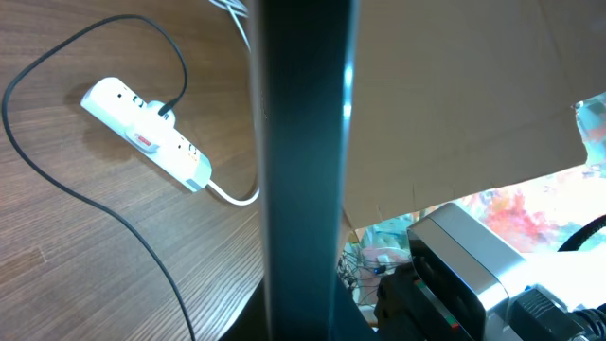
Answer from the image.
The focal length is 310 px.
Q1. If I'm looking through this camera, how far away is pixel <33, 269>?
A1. 301 millimeters

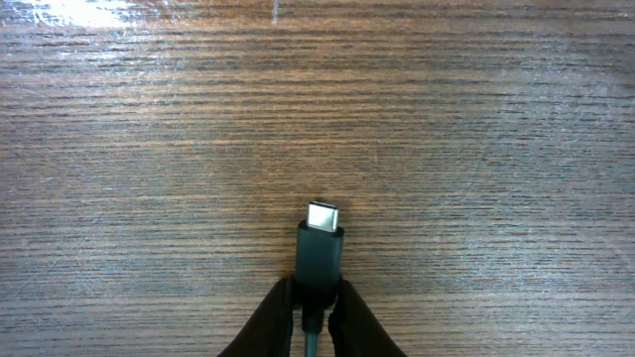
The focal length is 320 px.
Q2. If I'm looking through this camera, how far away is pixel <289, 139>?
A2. 80 millimeters

